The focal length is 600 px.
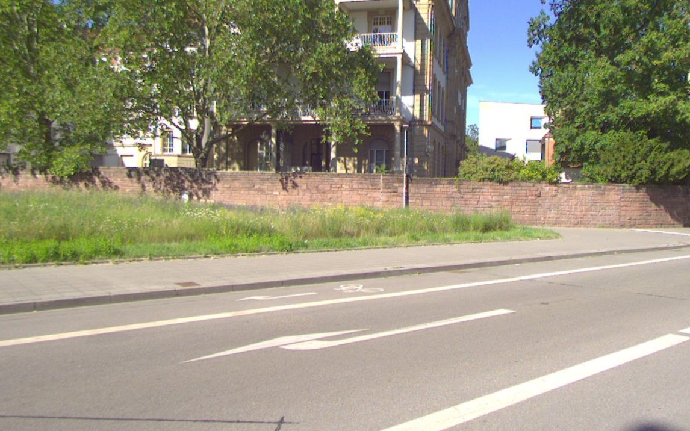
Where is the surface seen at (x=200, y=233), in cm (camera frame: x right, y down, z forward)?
(-354, 42, 1473)

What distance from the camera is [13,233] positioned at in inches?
475

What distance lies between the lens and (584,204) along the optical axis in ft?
102

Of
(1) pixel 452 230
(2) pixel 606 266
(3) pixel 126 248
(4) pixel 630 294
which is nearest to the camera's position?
(4) pixel 630 294

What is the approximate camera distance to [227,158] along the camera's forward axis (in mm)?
46056

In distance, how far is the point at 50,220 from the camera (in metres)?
12.5

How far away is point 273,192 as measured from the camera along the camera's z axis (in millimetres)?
31407

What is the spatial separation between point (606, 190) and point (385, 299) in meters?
26.0

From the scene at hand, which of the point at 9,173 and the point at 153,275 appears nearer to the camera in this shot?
the point at 153,275

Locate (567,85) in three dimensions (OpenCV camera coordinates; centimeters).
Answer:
(1459, -822, 3902)

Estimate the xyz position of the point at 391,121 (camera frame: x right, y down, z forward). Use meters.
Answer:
(3.29, -6.43, 42.58)

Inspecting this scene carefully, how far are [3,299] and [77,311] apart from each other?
3.29 feet

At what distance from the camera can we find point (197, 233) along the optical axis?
579 inches

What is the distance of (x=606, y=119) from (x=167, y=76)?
24514 millimetres

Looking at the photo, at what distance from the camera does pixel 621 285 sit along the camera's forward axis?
1106cm

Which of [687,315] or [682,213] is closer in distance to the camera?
[687,315]

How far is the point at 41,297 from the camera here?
8.23 m

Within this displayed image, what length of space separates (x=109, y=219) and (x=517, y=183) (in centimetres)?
2158

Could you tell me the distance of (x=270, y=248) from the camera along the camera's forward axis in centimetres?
1401

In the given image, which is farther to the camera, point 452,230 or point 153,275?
point 452,230

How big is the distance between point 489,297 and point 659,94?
94.0ft

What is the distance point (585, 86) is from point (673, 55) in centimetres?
845

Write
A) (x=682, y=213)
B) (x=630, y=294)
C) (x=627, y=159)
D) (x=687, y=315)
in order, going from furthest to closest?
1. (x=682, y=213)
2. (x=627, y=159)
3. (x=630, y=294)
4. (x=687, y=315)
